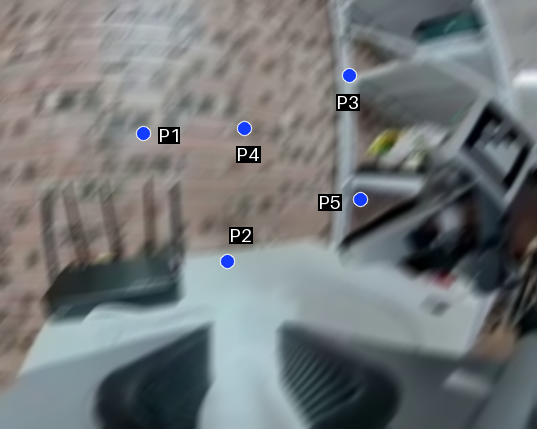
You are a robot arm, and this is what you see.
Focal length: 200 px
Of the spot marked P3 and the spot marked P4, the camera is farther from the spot marked P3.
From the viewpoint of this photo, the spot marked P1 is 443mm away.
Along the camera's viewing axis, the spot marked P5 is 954mm out.
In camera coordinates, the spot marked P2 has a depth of 541mm.
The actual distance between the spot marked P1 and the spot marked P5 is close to 929mm.
